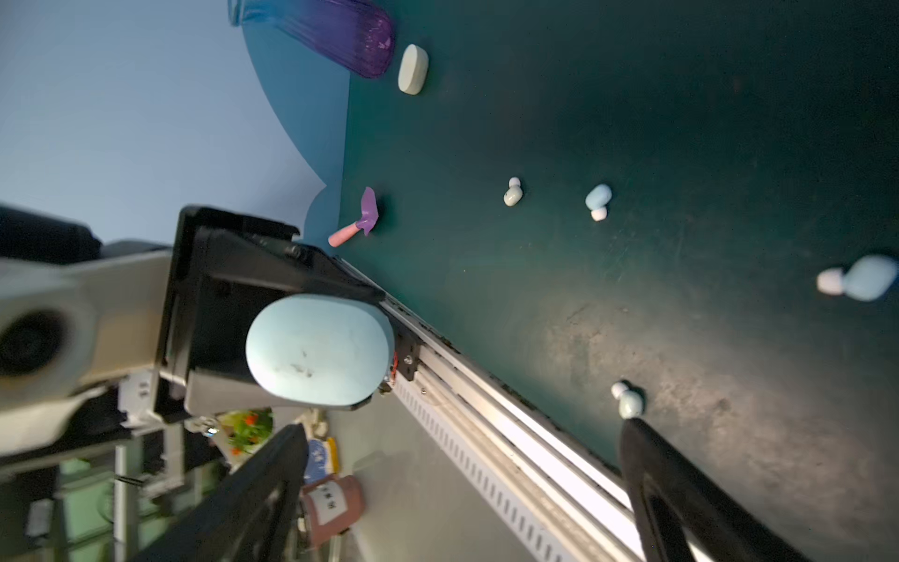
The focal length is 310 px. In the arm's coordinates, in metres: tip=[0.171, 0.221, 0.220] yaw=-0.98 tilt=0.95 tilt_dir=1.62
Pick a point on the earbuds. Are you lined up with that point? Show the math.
Earbuds: at (598, 200)
Spot straight below the gripper: (680, 333)
Gap right in the picture ≈ -0.056 m
Gap up in the picture ≈ 0.094 m
Picture right, in the arm's axes = (cos(yaw), sin(yaw)) = (cos(-0.98), sin(-0.98)) = (0.557, -0.830)
Picture up, in the arm's axes = (-sin(yaw), cos(yaw)) = (0.830, 0.557)
Move = gap right × picture right + gap up × picture up = -0.056 × (0.557, -0.830) + 0.094 × (0.830, 0.557) = (0.047, 0.099) m
New position = tip + move = (0.171, 0.221) + (0.047, 0.099) = (0.218, 0.320) m
Distance to move = √(0.047² + 0.099²) = 0.110 m
Lined up (within 0.02 m)? 0.110 ≥ 0.02, so no
